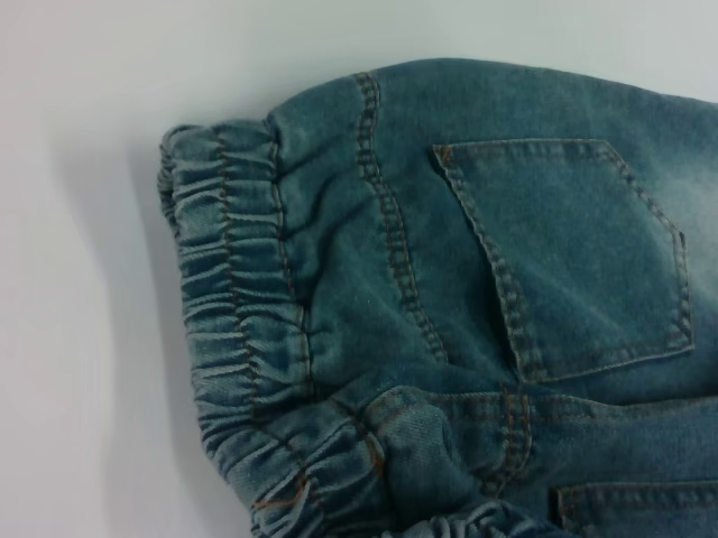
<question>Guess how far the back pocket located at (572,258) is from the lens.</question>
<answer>That's 12.4 in.</answer>
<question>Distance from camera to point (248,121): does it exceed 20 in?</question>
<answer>No</answer>
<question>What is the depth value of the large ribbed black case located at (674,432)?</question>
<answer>The camera can't see the large ribbed black case from here.</answer>
